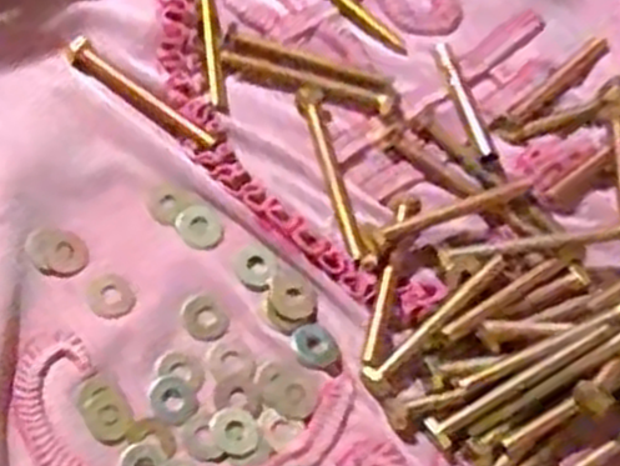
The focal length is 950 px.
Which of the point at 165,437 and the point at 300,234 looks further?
the point at 300,234

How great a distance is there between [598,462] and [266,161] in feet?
0.77

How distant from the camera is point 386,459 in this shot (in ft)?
1.68

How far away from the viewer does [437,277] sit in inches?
22.08

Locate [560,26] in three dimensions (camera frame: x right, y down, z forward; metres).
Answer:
(0.152, -0.132, 0.675)

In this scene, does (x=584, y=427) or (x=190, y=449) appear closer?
(x=190, y=449)

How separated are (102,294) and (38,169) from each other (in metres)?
0.08

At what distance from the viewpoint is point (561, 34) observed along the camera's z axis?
672 millimetres

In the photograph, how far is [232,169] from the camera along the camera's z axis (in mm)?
550

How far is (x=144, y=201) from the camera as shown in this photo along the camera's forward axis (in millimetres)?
537

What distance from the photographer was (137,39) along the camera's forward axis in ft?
1.88

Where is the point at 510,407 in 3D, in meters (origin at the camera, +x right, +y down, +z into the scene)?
(0.098, 0.091, 0.534)

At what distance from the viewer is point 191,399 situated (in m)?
0.50

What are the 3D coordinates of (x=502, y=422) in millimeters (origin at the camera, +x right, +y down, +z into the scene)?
(94, 99, 532)

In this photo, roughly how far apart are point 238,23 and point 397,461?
278mm

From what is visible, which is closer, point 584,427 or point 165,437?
point 165,437

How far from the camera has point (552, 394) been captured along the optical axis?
1.768 feet

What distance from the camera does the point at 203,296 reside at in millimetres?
524

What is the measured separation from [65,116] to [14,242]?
0.08m

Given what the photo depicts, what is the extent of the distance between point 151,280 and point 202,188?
2.46 inches

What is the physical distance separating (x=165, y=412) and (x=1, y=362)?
0.09m
